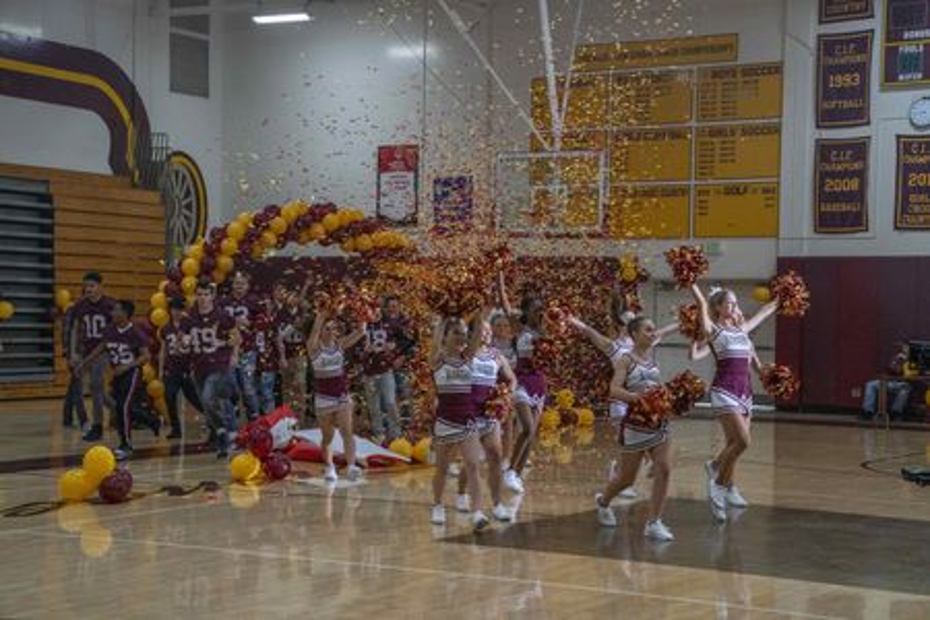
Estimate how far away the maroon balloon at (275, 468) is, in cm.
1290.6
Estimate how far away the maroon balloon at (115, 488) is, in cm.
1122.7
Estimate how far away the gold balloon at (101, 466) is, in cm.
1125.8
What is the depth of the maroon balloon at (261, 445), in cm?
1303.1
